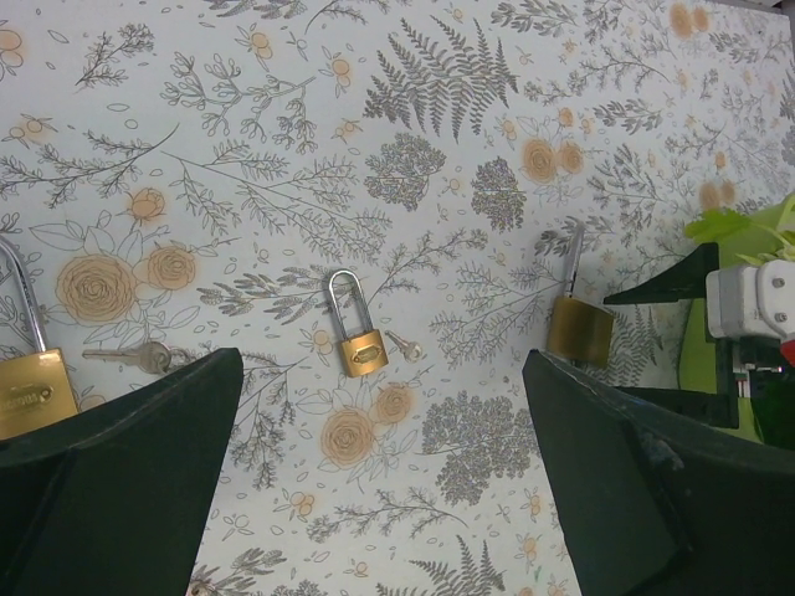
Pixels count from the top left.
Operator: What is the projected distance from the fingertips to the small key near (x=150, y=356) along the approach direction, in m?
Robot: 0.074 m
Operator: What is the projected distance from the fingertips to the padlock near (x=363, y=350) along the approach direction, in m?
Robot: 0.106 m
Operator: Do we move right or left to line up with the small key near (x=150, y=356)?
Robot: left
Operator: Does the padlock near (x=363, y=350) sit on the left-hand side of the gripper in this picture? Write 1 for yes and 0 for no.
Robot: 1
